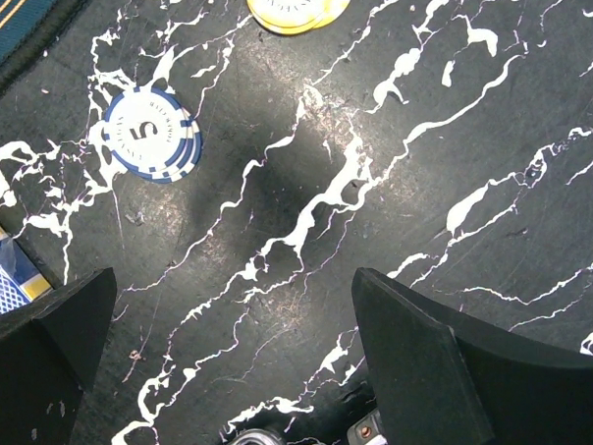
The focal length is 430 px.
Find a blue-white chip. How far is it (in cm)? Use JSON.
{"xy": [146, 121], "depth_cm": 20.0}
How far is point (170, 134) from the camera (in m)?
0.20
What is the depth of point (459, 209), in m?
0.21
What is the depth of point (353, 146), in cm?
20.4
